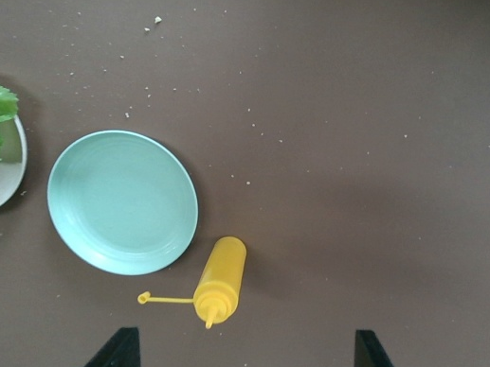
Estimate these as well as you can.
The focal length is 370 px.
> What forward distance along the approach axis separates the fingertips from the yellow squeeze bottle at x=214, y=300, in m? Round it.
0.21 metres
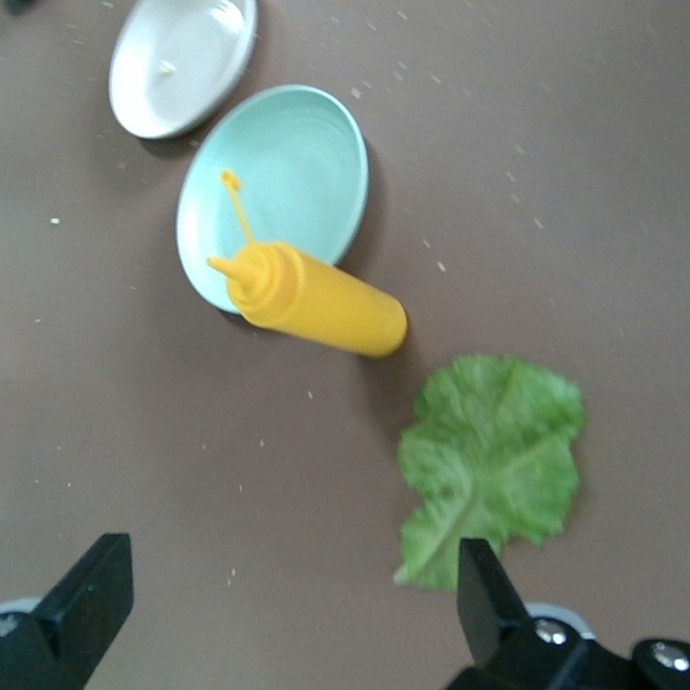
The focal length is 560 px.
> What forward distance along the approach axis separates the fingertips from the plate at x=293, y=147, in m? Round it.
0.35 metres
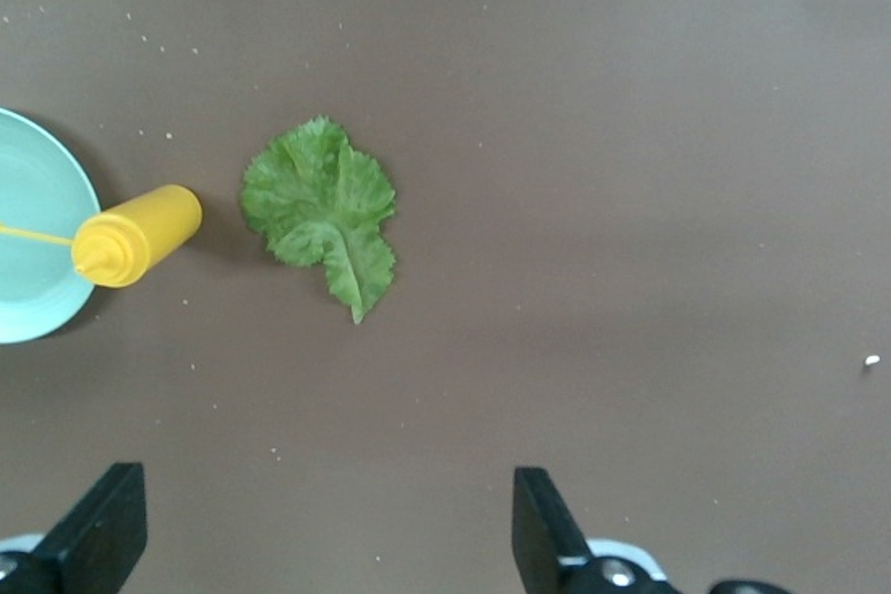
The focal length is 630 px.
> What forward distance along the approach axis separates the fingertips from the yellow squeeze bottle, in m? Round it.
0.22 metres
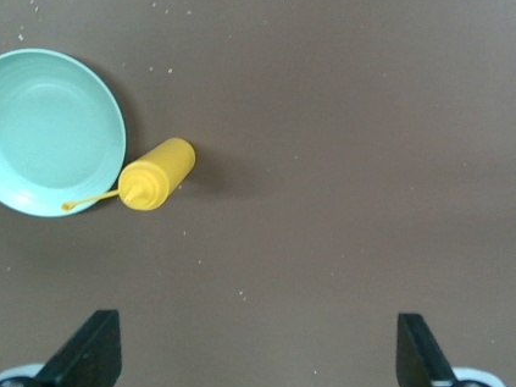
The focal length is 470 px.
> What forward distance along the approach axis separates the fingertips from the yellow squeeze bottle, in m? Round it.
0.27 metres
